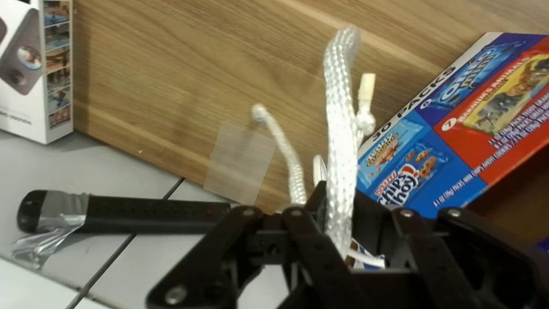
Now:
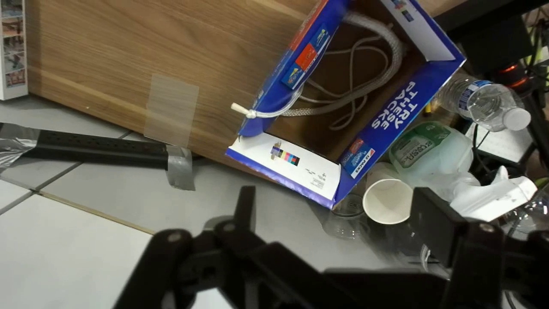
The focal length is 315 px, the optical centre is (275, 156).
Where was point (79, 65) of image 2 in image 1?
[133, 104]
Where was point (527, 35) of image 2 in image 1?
out of view
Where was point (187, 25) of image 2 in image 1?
[272, 68]
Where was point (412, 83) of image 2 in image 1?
out of view
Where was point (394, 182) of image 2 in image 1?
hidden
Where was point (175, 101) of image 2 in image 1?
[245, 154]
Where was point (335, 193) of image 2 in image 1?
out of view
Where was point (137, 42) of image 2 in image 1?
[206, 83]
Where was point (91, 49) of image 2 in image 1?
[149, 87]
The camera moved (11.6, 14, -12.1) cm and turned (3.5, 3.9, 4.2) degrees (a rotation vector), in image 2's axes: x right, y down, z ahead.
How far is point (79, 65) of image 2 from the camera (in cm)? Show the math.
In image 1: (133, 104)
Lens distortion: small
Without the rotation = (133, 104) rotated by (-3.5, -3.9, -4.2) degrees = (105, 134)
Parallax in y = 134 - 65 = 69 px
Pixels from centre = 134 - 156 = -22 px
Depth = (focal length · move down - pixels from centre · move ahead) / parallax = (315 · 14 - (-22) · (-12.1)) / 69 = (4410 - 266.2) / 69 = 4143.8 / 69 = 60.1 cm
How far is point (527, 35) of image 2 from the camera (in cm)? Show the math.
In image 1: out of view, so can't triangulate
Estimated depth ≈ 47.3 cm
